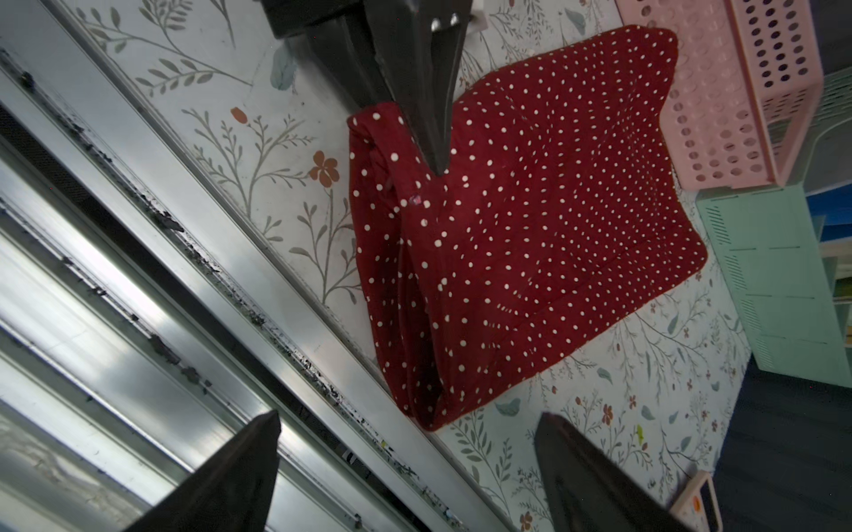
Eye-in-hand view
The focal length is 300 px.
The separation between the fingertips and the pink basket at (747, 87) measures 45 centimetres.
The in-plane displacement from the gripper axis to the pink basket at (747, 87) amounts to 33 centimetres to the right and 10 centimetres up.
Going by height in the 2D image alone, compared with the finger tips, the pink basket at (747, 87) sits higher.
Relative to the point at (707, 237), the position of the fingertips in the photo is lower.
